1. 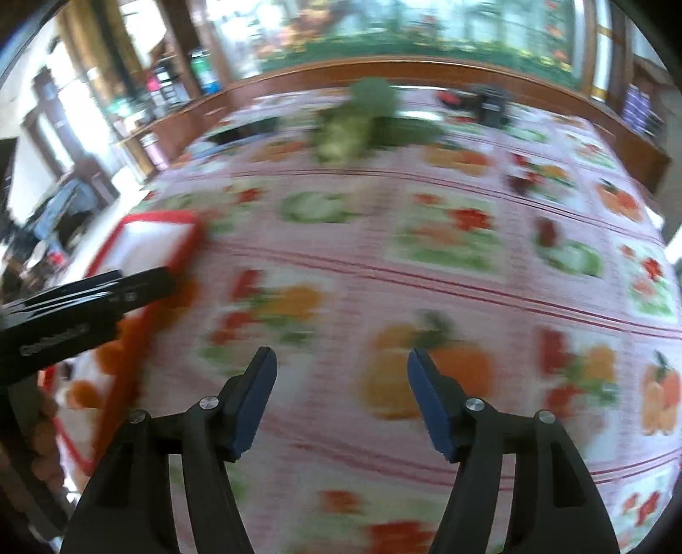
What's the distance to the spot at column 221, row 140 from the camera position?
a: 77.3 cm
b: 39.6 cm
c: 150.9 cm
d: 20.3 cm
b
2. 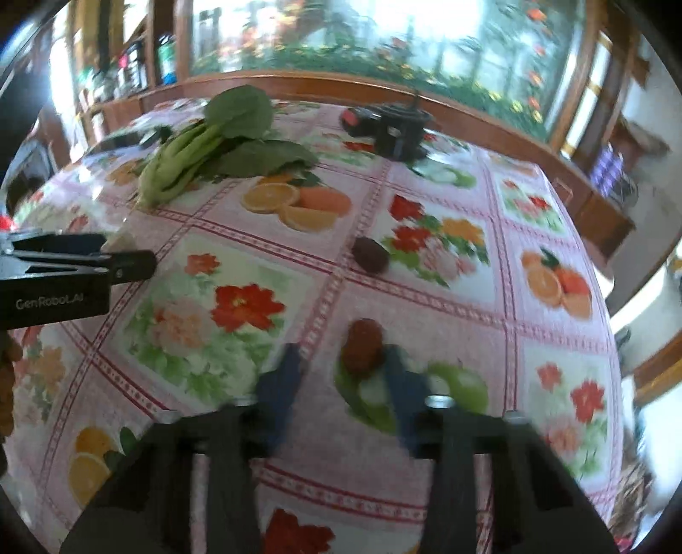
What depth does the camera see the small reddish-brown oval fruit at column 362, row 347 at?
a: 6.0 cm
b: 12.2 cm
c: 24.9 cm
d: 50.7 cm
b
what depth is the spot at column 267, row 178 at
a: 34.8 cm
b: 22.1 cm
b
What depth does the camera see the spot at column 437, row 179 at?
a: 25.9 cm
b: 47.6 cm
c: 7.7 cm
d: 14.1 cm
a
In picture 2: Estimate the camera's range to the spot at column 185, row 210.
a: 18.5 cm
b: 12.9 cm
a
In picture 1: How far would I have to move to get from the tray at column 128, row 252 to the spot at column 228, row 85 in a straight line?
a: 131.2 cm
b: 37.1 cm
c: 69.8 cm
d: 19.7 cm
a
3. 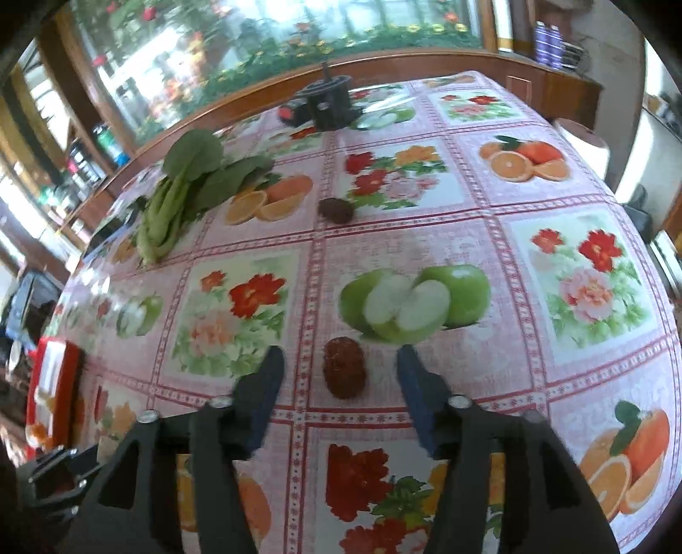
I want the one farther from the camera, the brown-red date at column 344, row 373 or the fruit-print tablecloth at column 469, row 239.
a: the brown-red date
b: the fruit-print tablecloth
b
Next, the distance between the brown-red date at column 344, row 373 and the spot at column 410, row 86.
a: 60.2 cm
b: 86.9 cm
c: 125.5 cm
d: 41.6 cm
d
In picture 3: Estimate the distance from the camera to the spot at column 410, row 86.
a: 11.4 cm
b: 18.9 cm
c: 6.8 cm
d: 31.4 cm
d
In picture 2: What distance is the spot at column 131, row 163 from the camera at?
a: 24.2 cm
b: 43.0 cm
a
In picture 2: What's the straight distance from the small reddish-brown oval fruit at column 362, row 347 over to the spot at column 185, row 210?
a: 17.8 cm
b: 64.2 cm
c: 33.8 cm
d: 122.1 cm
a
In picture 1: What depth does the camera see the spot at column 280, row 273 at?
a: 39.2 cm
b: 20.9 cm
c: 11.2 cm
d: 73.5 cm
b
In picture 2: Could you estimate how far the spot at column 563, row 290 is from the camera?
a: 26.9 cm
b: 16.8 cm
b
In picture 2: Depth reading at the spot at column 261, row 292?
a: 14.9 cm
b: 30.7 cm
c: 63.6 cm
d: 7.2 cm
a
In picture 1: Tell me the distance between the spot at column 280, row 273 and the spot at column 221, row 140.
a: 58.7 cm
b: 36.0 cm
b
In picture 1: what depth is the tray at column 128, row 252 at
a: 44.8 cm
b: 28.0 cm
b
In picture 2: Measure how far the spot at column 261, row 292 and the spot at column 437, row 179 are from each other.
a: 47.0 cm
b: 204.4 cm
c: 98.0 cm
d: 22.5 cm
d
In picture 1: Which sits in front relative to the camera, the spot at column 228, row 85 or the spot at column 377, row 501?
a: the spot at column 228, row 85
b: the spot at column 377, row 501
b
